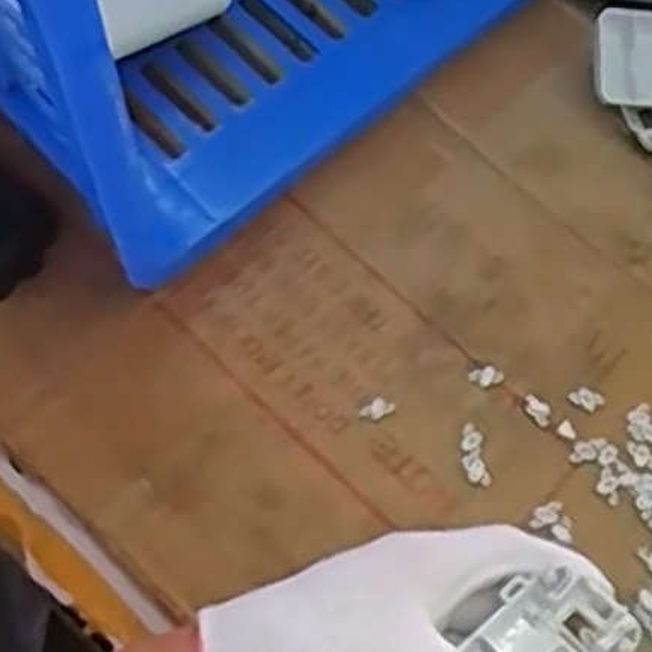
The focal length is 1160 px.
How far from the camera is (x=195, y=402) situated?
490 mm

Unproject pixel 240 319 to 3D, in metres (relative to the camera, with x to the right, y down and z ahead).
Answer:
(-0.036, -0.003, 0.508)

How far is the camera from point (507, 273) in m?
0.509

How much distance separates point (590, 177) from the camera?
0.527 m

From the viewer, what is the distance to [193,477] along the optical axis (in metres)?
0.479

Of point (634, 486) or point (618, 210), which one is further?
point (618, 210)

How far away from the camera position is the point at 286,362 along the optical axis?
500 mm

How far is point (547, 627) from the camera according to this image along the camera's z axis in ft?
1.416

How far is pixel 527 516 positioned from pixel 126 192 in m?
0.203

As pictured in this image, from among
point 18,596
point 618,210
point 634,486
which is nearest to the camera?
point 634,486

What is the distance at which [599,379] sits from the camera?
49.0 cm

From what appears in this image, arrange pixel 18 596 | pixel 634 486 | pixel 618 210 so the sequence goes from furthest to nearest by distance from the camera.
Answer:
1. pixel 18 596
2. pixel 618 210
3. pixel 634 486

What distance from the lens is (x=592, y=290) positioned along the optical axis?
1.655 ft

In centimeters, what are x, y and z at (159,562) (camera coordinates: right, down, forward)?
(-6.4, 9.1, 47.0)

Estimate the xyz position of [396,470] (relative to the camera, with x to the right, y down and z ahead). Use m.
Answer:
(0.029, 0.058, 0.481)

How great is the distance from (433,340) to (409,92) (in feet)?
0.391

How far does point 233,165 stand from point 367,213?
6.5 centimetres

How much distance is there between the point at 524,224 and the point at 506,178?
0.99 inches

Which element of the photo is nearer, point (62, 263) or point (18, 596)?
point (62, 263)

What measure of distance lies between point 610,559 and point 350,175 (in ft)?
0.663

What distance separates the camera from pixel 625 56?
517 millimetres

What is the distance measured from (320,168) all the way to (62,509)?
0.182 m

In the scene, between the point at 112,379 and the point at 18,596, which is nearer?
the point at 112,379
